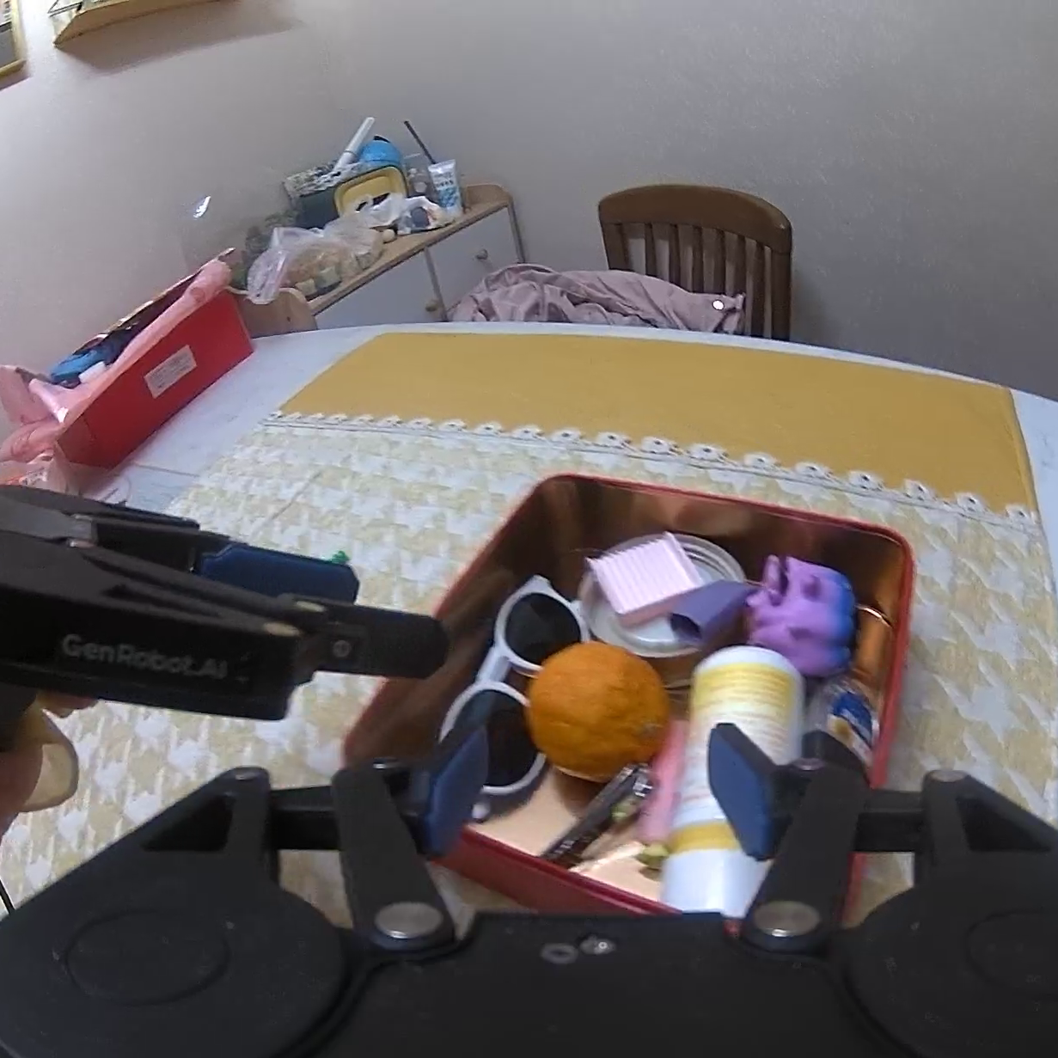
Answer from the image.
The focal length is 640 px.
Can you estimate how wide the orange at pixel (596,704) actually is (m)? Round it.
0.05 m

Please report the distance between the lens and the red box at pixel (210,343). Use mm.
722 mm

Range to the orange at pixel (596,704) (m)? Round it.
0.23 m

